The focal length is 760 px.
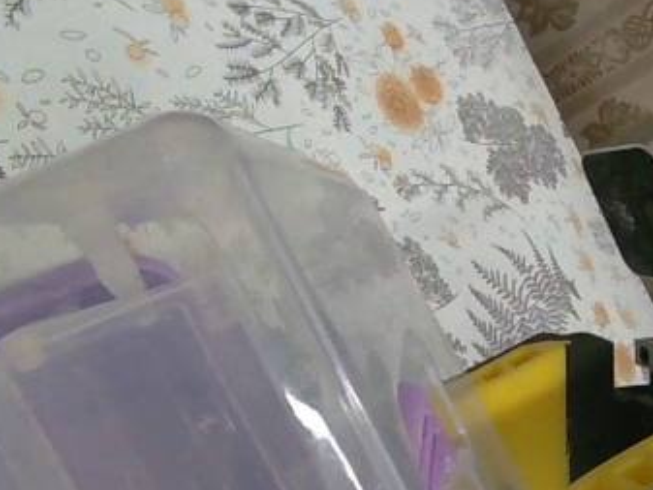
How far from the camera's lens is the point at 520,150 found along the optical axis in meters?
0.564

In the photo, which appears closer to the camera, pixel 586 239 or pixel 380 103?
pixel 380 103

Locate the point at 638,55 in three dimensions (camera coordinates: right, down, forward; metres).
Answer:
(0.267, -0.163, 0.625)

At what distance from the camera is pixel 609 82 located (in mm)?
647

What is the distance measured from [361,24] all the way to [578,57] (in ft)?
0.868

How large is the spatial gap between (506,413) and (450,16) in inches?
16.93

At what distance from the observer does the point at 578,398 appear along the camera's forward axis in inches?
8.39

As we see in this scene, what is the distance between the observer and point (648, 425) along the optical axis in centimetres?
20.8

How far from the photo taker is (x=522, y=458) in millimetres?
209

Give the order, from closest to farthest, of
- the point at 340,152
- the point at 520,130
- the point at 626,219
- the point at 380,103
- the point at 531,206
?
the point at 626,219 → the point at 340,152 → the point at 380,103 → the point at 531,206 → the point at 520,130

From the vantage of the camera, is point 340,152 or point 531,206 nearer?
point 340,152

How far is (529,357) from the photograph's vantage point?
0.217m

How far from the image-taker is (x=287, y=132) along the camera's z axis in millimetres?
407

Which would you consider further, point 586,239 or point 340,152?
point 586,239

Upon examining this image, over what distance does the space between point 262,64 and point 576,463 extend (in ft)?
0.919

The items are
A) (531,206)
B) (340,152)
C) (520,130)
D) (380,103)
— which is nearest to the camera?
(340,152)

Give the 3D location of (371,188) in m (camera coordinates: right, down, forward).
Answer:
(0.026, -0.032, 0.432)

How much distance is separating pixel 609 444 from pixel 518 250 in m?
0.300

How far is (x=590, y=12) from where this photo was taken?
64.5 cm

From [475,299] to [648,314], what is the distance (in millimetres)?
225

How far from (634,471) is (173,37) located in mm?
308

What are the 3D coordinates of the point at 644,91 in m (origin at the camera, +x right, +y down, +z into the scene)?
(0.273, -0.132, 0.626)

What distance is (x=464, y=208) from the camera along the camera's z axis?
48.4 centimetres
